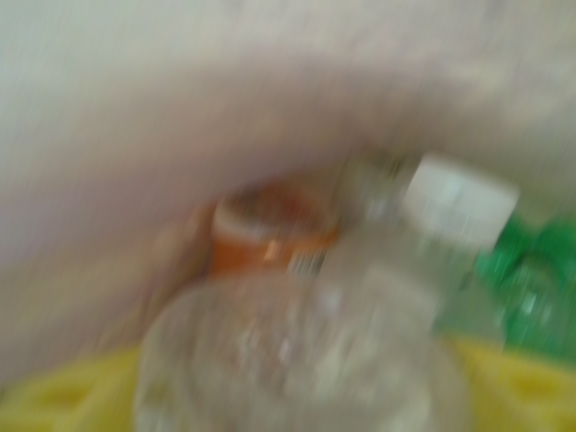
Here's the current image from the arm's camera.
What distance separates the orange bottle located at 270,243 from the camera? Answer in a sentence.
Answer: Seen from the camera, the orange bottle located at 270,243 lies at a depth of 13.7 centimeters.
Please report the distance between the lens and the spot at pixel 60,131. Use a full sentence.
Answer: The camera's distance to the spot at pixel 60,131 comes out to 6.1 centimeters.
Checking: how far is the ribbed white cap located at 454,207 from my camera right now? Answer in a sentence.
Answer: In this image, the depth of the ribbed white cap located at 454,207 is roughly 9.2 centimeters.
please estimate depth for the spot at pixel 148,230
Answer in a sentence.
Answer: From the viewpoint of this photo, the spot at pixel 148,230 is 13.2 centimeters away.
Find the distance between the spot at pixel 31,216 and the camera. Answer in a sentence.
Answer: Looking through the camera, the spot at pixel 31,216 is about 7.5 centimeters away.
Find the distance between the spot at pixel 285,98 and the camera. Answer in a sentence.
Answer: In this image, the depth of the spot at pixel 285,98 is roughly 8.7 centimeters.
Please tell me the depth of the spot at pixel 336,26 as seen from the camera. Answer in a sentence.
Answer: The camera sees the spot at pixel 336,26 at a depth of 6.1 centimeters.
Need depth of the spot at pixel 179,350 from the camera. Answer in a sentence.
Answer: The spot at pixel 179,350 lies at roughly 6.8 centimeters from the camera.
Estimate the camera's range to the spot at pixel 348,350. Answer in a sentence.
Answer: By my estimate, the spot at pixel 348,350 is 6.9 centimeters from the camera.
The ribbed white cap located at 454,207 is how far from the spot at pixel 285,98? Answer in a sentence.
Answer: The Euclidean distance from the spot at pixel 285,98 to the ribbed white cap located at 454,207 measures 5.2 centimeters.
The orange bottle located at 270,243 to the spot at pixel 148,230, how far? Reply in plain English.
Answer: Straight-line distance, the orange bottle located at 270,243 to the spot at pixel 148,230: 4.6 centimeters.
